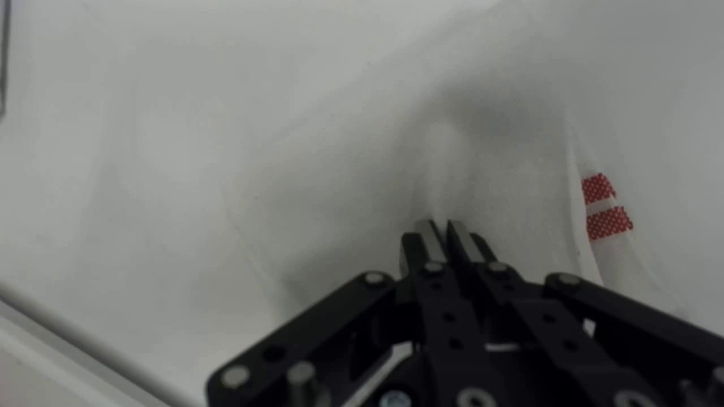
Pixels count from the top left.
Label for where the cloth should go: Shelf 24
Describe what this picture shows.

A black robotic gripper is positioned over a thin white cloth with red markings, lying on a white surface.

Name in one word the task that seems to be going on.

Folding

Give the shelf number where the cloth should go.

Shelf 24

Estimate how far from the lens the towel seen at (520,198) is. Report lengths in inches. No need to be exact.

about 7 inches

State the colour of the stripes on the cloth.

Red

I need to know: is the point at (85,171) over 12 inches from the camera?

no

